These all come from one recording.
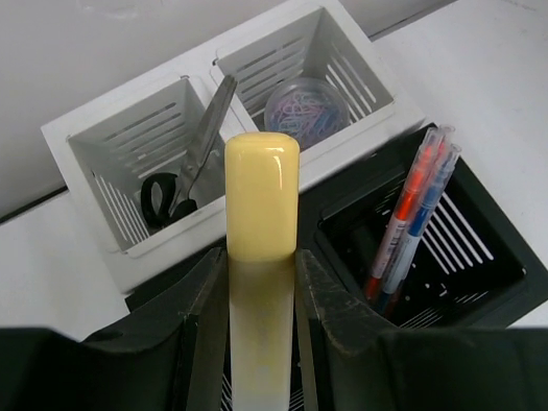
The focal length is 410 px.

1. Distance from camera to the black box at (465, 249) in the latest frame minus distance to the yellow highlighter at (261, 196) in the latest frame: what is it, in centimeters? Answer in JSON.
{"estimate_cm": 11.1}
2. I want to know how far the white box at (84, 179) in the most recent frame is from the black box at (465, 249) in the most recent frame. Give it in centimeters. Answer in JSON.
{"estimate_cm": 21.9}
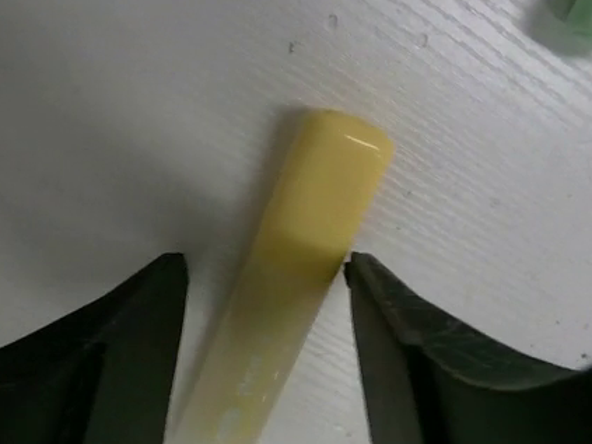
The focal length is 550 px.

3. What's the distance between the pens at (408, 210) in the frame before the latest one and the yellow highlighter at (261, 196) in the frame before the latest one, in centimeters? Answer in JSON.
{"estimate_cm": 12.1}
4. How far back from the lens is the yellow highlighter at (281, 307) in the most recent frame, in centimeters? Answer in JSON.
{"estimate_cm": 14.7}
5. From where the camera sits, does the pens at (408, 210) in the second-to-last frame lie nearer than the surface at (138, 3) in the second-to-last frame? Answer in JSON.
{"estimate": true}
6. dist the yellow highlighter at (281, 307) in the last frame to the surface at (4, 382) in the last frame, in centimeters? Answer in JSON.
{"estimate_cm": 9.0}
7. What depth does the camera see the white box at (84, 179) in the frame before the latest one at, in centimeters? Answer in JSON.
{"estimate_cm": 21.8}
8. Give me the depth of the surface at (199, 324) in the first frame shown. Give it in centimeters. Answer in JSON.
{"estimate_cm": 8.6}
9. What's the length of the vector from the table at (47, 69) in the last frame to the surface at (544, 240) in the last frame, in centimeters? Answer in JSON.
{"estimate_cm": 14.4}
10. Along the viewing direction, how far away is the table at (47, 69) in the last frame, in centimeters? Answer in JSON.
{"estimate_cm": 12.8}
